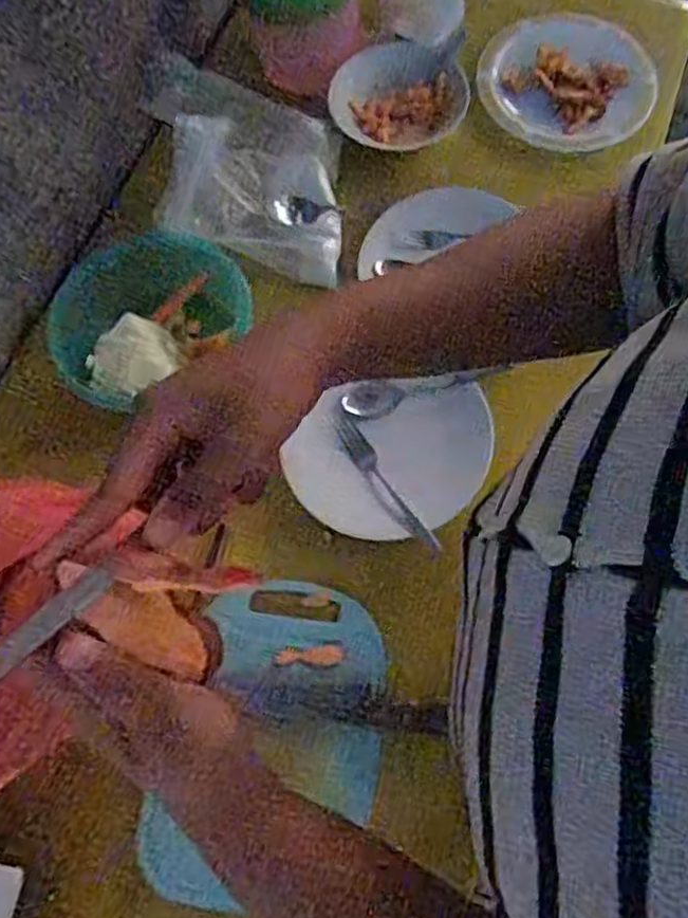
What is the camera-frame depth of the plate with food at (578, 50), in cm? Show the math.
Opposite edges: (474, 81), (658, 81)
Actual span parallel to the image plane ≈ 22.6 cm
Apparent span = 658 - 474 = 184 px
Focal length ≈ 720 px
Distance from the camera = focal length * actual span / apparent span = 720 * 22.6 / 184 = 88.4 cm
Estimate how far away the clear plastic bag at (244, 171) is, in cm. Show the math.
Opposite edges: (157, 57), (334, 286)
Actual span parallel to the image plane ≈ 31.4 cm
Apparent span = sqrt((334 - 157)^2 + (286 - 57)^2) = 289 px
Distance from the camera = focal length * actual span / apparent span = 720 * 31.4 / 289 = 78.2 cm
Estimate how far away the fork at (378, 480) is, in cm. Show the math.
Opposite edges: (338, 415), (433, 552)
Actual span parallel to the image plane ≈ 16.0 cm
Apparent span = sqrt((433 - 338)^2 + (552 - 415)^2) = 167 px
Distance from the camera = focal length * actual span / apparent span = 720 * 16.0 / 167 = 69.0 cm
